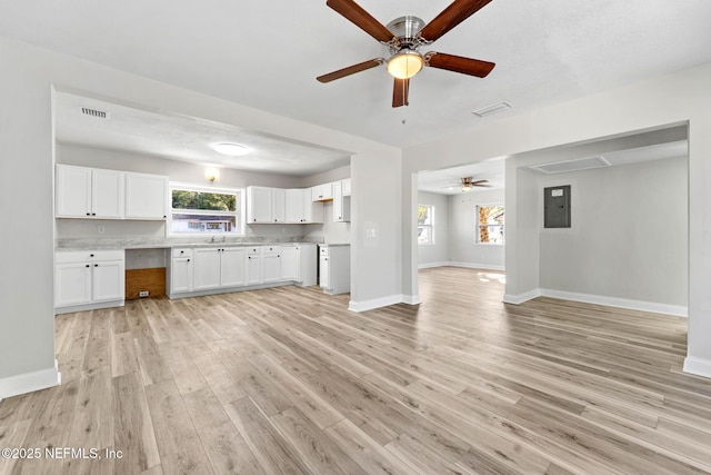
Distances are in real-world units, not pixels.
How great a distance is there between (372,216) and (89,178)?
4602 millimetres

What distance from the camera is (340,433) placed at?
1.76 meters

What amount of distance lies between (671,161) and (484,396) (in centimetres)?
493

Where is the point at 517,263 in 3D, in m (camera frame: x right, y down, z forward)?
(2.70, 0.43, 4.97)

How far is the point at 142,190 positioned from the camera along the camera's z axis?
528 cm

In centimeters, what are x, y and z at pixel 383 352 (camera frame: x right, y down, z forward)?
(28, 114, 297)

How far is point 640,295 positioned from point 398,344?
165 inches

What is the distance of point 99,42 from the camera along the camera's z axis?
2.24 m

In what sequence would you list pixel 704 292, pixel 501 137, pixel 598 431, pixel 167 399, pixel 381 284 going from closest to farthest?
1. pixel 598 431
2. pixel 167 399
3. pixel 704 292
4. pixel 501 137
5. pixel 381 284

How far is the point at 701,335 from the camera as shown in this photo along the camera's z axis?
254cm

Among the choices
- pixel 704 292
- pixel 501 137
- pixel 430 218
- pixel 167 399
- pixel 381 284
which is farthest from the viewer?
pixel 430 218

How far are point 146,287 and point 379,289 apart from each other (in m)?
4.38

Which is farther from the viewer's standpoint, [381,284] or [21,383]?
[381,284]

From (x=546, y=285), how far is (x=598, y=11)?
4.76 meters

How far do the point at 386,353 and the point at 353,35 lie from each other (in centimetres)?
274

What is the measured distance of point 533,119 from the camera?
345 cm

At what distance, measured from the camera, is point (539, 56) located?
2393 millimetres

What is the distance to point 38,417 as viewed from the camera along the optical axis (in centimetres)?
191

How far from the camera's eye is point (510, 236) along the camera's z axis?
504 centimetres

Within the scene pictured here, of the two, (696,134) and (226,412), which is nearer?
(226,412)

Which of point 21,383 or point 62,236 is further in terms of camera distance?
point 62,236

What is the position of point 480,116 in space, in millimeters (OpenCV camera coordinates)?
(1501, -1454, 3572)

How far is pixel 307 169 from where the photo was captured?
677cm
